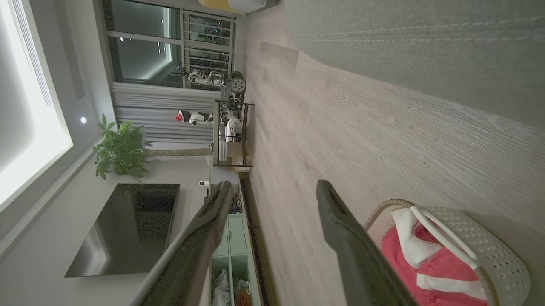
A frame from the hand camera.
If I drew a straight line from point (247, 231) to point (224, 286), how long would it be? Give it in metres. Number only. 0.48
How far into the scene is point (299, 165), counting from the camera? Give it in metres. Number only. 1.22
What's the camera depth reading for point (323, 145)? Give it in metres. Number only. 0.96
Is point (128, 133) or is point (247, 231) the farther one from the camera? point (128, 133)
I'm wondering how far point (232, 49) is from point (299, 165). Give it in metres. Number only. 3.32
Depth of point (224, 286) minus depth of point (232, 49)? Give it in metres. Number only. -2.19
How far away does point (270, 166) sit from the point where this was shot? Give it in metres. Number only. 1.86
